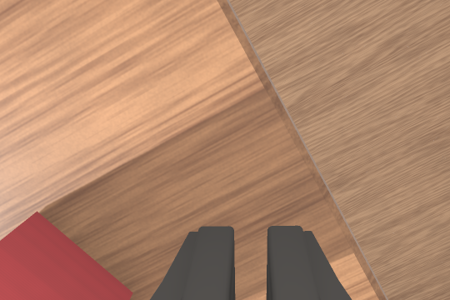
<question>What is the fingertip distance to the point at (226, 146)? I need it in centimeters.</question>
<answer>3 cm</answer>
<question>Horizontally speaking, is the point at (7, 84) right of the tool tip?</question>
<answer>Nope</answer>
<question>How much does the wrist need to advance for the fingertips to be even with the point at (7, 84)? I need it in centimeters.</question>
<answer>3 cm</answer>
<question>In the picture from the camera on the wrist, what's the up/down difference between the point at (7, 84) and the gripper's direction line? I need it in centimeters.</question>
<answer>4 cm up</answer>
